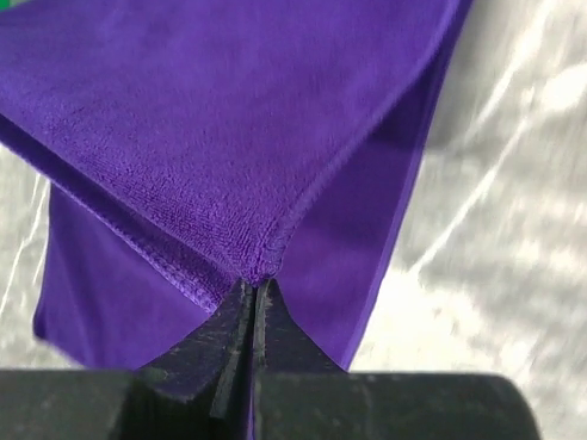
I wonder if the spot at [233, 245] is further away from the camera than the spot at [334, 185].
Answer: no
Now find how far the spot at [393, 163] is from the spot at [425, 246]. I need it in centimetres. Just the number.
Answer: 5.2
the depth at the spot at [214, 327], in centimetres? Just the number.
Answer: 9.9
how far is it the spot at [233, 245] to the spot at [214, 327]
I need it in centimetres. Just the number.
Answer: 6.0
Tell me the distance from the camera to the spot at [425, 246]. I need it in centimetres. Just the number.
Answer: 27.0
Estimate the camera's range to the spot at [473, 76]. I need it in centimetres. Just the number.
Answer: 24.9
